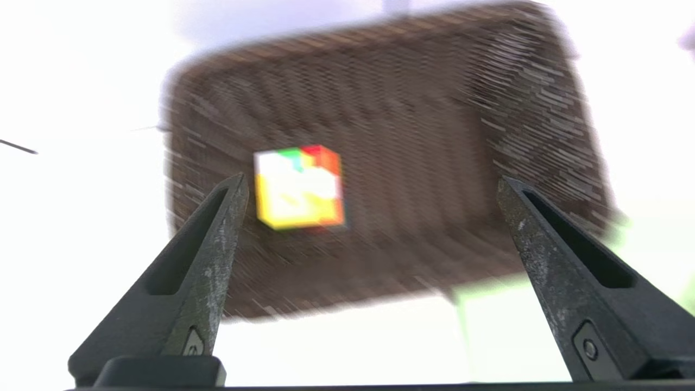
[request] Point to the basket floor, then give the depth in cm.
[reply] (434, 162), 33.8 centimetres
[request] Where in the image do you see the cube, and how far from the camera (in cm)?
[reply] (298, 187), 27.4 centimetres
